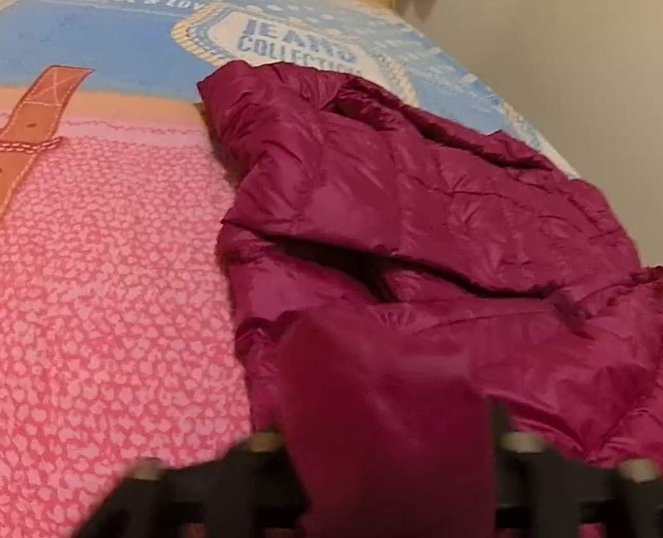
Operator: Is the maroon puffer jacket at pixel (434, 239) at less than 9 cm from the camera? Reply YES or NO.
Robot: NO.
